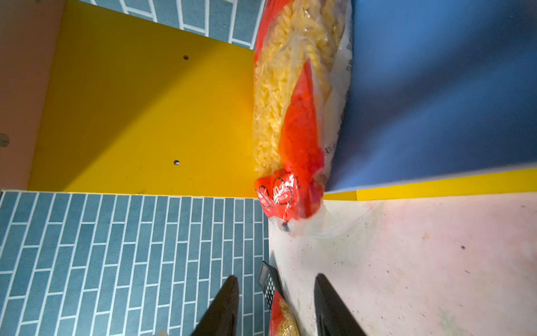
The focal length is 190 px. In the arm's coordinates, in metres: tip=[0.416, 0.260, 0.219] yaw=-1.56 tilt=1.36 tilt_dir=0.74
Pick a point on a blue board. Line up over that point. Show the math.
Blue board: pixel (440, 112)
Spot straight below the gripper: (506, 268)
Error right in the picture ~ 0.060 m (measured parallel to the ground, though from here the point appears left of the landing spot)
Error up in the picture ~ 0.065 m
Picture right, in the arm's axes = (cos(yaw), sin(yaw)) = (cos(-1.56), sin(-1.56)) = (0.011, -1.000)
Picture up, in the arm's axes = (-sin(yaw), cos(yaw)) = (1.000, 0.011)
Move = error right * picture right + error up * picture up = 0.060 * (0.011, -1.000) + 0.065 * (1.000, 0.011) = (0.066, -0.059) m
Goal = tip + move = (0.416, 0.260) + (0.066, -0.059) = (0.482, 0.201) m
Distance to move = sqrt(0.066**2 + (-0.059)**2) = 0.089 m
Already lined up (within 0.02 m)? 0.089 >= 0.02, so no
